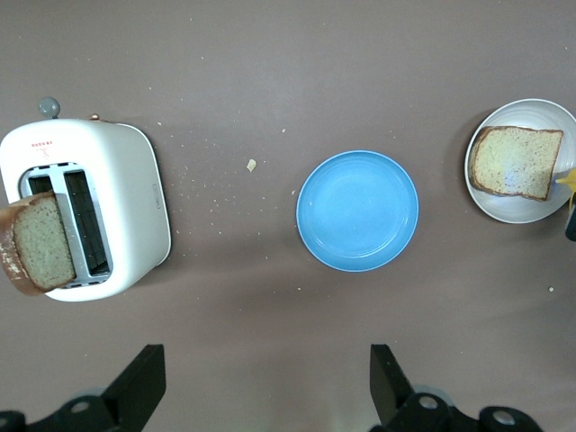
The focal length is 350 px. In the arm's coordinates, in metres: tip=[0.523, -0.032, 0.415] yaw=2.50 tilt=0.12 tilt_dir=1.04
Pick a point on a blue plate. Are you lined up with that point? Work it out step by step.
Blue plate: pixel (356, 209)
Going straight down, the gripper lands at: (280, 203)
Gap right in the image: about 0.126 m
Gap up in the image: about -0.011 m
Image right, in the arm's axes = (cos(yaw), sin(yaw)) = (cos(2.50), sin(2.50)) = (-0.801, 0.598)
Image up, in the arm's axes = (-sin(yaw), cos(yaw)) = (-0.598, -0.801)
Move = gap right * image right + gap up * image up = 0.126 * (-0.801, 0.598) + (-0.011) * (-0.598, -0.801) = (-0.094, 0.084) m
Goal = tip + move = (0.523, -0.032) + (-0.094, 0.084) = (0.429, 0.052) m
Distance to move = sqrt((-0.094)^2 + 0.084^2) = 0.126 m
Lined up (within 0.02 m)? 0.126 >= 0.02, so no
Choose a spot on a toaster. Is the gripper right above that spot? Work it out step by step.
Toaster: pixel (99, 166)
Going straight down, the gripper lands at: (280, 203)
Gap right in the image: about -0.207 m
Gap up in the image: about 0.076 m
Image right, in the arm's axes = (cos(yaw), sin(yaw)) = (cos(2.50), sin(2.50)) = (-0.801, 0.598)
Image up, in the arm's axes = (-sin(yaw), cos(yaw)) = (-0.598, -0.801)
Move = gap right * image right + gap up * image up = -0.207 * (-0.801, 0.598) + 0.076 * (-0.598, -0.801) = (0.120, -0.185) m
Goal = tip + move = (0.523, -0.032) + (0.120, -0.185) = (0.643, -0.217) m
Distance to move = sqrt(0.120^2 + (-0.185)^2) = 0.221 m
Lined up (within 0.02 m)? 0.221 >= 0.02, so no
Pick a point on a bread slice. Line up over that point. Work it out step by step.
Bread slice: pixel (34, 251)
Going straight down, the gripper lands at: (280, 203)
Gap right in the image: about -0.260 m
Gap up in the image: about -0.010 m
Image right, in the arm's axes = (cos(yaw), sin(yaw)) = (cos(2.50), sin(2.50)) = (-0.801, 0.598)
Image up, in the arm's axes = (-sin(yaw), cos(yaw)) = (-0.598, -0.801)
Move = gap right * image right + gap up * image up = -0.260 * (-0.801, 0.598) + (-0.010) * (-0.598, -0.801) = (0.214, -0.147) m
Goal = tip + move = (0.523, -0.032) + (0.214, -0.147) = (0.737, -0.179) m
Distance to move = sqrt(0.214^2 + (-0.147)^2) = 0.260 m
Lined up before the move (within 0.02 m)? 0.260 >= 0.02, so no
